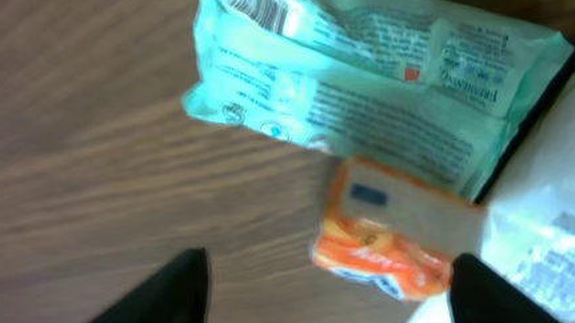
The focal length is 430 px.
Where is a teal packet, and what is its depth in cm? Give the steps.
Location: (354, 67)
Edges: (197, 11), (518, 125)
Size in pixels = √((518 − 197)² + (125 − 11)²) = 341 px
Real size ≈ 12.0 cm
Depth = focal length × real size ÷ size in pixels = 430 × 12.0 ÷ 341 = 15.1 cm
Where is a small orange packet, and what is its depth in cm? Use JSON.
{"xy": [398, 227], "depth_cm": 15.3}
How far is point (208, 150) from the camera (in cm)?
21.0
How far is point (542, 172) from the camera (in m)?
0.150
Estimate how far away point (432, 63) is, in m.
0.148
